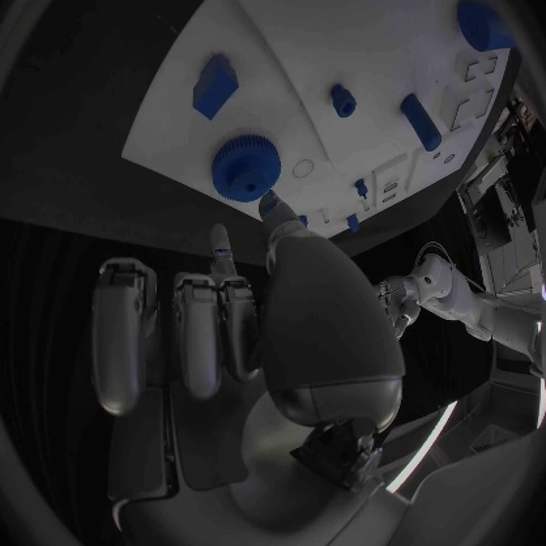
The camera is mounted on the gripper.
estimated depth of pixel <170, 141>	0.098 meters.
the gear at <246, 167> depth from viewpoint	0.124 meters.
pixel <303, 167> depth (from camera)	0.164 meters.
